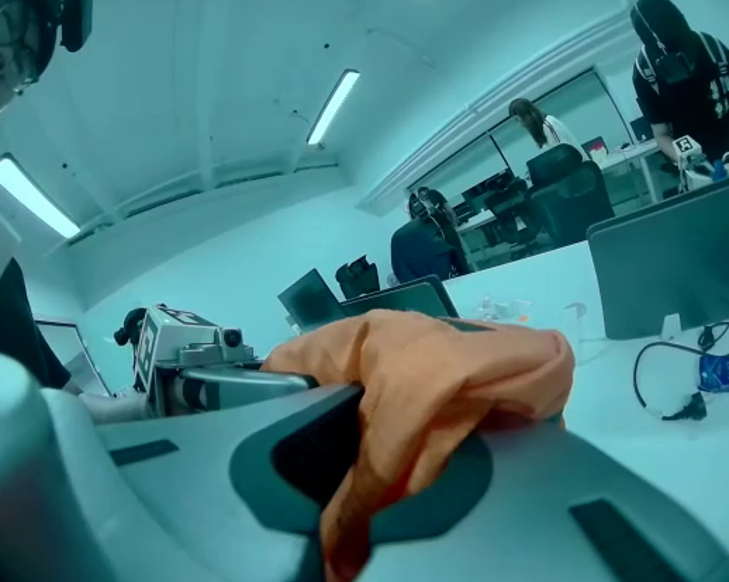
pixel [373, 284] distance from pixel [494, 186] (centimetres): 178
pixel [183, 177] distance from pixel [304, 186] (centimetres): 192
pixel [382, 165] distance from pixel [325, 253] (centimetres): 181
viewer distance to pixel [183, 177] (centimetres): 210
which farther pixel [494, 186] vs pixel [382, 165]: pixel [382, 165]
